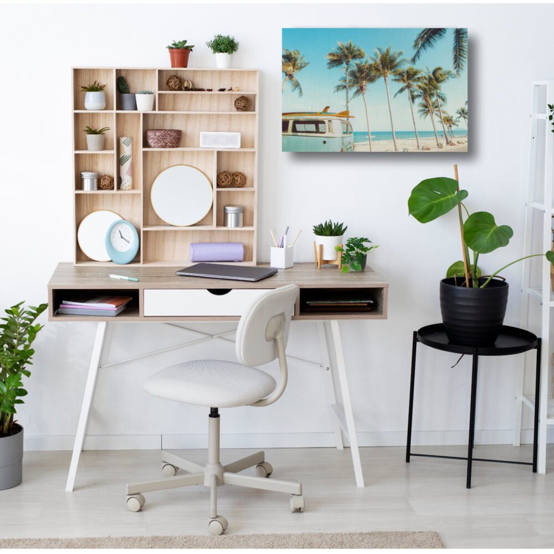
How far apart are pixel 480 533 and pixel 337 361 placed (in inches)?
32.1

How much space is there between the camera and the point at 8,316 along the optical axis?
3.21m

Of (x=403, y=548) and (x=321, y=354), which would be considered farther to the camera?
(x=321, y=354)

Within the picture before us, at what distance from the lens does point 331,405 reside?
129 inches

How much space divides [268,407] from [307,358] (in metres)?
0.28

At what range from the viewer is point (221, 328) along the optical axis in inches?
129

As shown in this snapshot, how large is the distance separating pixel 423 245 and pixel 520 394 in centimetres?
81

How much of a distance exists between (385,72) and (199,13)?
0.80 metres

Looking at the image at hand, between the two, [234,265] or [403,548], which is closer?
[403,548]

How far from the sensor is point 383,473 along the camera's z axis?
310cm

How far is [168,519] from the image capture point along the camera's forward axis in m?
2.67

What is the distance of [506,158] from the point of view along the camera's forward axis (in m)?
3.24

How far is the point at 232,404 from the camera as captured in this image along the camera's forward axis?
2547 millimetres

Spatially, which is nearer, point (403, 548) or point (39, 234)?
point (403, 548)

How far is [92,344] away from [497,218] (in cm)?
184

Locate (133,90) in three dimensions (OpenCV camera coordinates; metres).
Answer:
(-0.59, -0.76, 3.07)

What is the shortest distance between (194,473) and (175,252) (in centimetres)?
95

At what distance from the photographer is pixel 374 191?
3.23 metres

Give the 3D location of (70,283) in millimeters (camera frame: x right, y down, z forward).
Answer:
(-753, 25, 2736)

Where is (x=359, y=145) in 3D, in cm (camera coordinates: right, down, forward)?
(34, -55, 315)

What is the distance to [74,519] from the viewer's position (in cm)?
267
